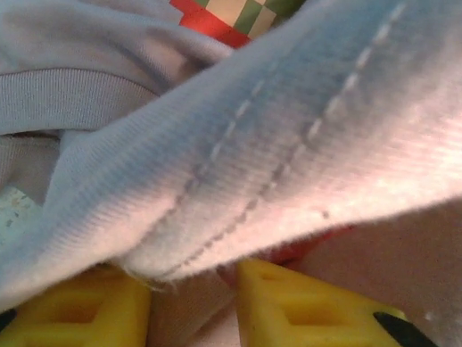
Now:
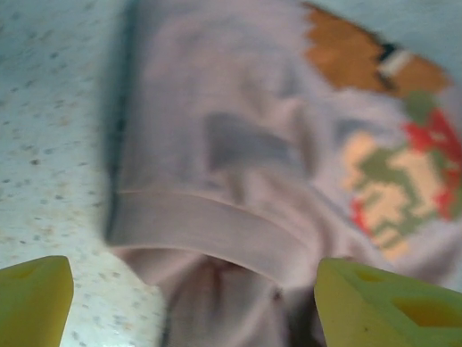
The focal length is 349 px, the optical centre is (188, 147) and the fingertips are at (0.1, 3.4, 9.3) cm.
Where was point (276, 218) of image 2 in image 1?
[63, 62]
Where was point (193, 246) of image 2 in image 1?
out of view
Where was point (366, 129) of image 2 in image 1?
out of view
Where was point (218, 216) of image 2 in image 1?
[2, 89]
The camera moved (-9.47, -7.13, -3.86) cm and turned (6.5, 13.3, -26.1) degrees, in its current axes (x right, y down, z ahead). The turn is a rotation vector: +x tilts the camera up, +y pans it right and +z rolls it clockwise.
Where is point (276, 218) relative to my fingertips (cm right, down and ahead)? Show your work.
In image 1: (63, 62)
Lens distortion: small
Without the rotation = (63, 62) rotated by (-6.5, -13.3, 26.1) degrees = (18, 27)
Disparity in x = 18 - 276 = -258 px
Pixels from centre = 18 - 188 = -170 px
Depth = (focal length · move right - pixels from centre · move ahead) / disparity = (349 · (-9.47) - (-170) · (-3.86)) / (-258) = (-3305.03 - 656.2) / (-258) = -3961.23 / (-258) = 15.4 cm
Right of the camera = (x - centre x) · depth / focal length = (276 - 188) · 15.4 / 349 = 3.9 cm
Down from the camera = (y - centre y) · depth / focal length = (218 - 147) · 15.4 / 349 = 3.1 cm
Offset = (right, down, depth) - fingertips = (3.9, 3.1, 15.4) - (0.1, 3.4, 9.3) = (3.8, -0.3, 6.1) cm
Between the fingers? no
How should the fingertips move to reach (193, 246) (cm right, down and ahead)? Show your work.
In image 1: out of view, so can't triangulate
Depth ≈ 14.4 cm
Right of the camera = (x - centre x) · depth / focal length = (193 - 188) · 14.4 / 349 = 0.2 cm
Down from the camera = (y - centre y) · depth / focal length = (246 - 147) · 14.4 / 349 = 4.1 cm
Offset = (right, down, depth) - fingertips = (0.2, 4.1, 14.4) - (0.1, 3.4, 9.3) = (0.1, 0.7, 5.1) cm
Between the fingers? no
